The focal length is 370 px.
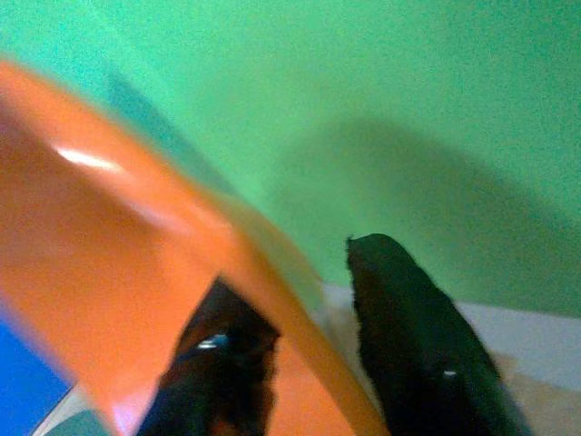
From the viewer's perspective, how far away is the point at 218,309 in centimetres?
6.9

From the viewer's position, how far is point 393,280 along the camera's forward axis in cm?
7.3

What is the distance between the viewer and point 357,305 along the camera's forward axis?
78mm
